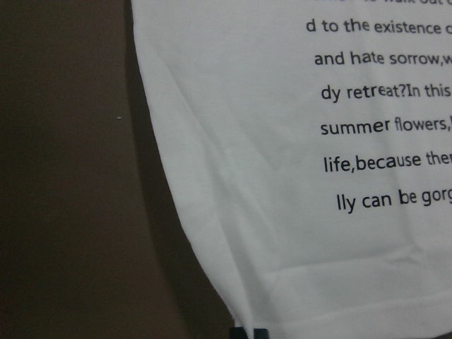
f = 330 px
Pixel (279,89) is 0cm above the table.
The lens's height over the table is 18cm.
